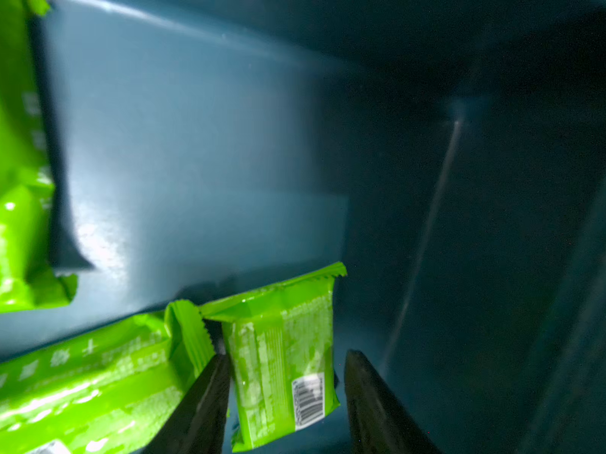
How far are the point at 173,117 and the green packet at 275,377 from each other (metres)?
0.09 metres.
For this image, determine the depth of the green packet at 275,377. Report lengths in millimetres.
98 millimetres.
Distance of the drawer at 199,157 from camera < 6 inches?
Yes.
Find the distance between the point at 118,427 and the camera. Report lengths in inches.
3 inches.
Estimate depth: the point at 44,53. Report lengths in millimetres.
59 millimetres.
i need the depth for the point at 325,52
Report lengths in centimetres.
8 centimetres.
